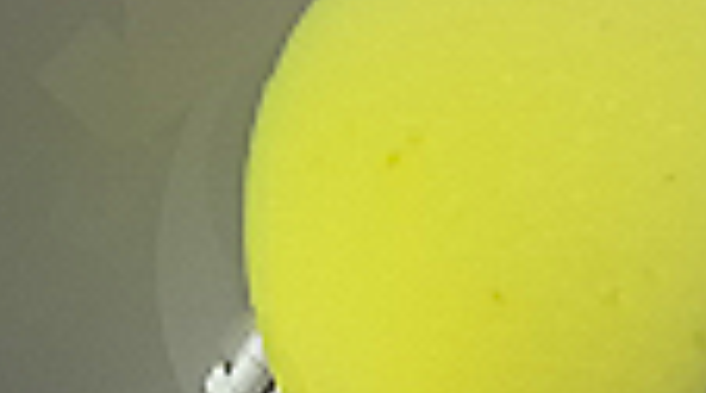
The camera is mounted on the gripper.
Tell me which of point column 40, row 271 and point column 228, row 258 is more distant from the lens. point column 228, row 258
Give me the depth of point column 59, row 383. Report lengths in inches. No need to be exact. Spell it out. ten inches
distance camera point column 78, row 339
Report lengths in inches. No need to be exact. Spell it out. ten inches
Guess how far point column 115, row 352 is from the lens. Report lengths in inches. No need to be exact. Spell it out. eleven inches
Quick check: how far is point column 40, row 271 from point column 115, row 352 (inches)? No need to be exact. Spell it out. two inches
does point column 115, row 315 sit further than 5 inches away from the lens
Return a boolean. true
